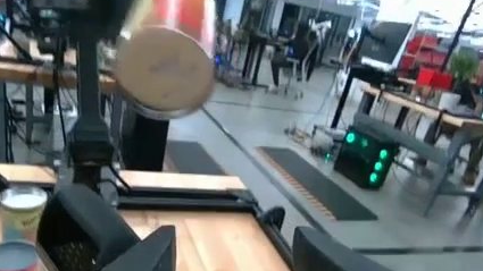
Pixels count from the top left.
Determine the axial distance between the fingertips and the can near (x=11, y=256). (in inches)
Estimated 11.9 inches.
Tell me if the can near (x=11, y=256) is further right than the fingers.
no
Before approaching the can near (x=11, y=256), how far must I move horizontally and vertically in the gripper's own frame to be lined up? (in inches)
Move 9.6 inches left and 7.4 inches down.
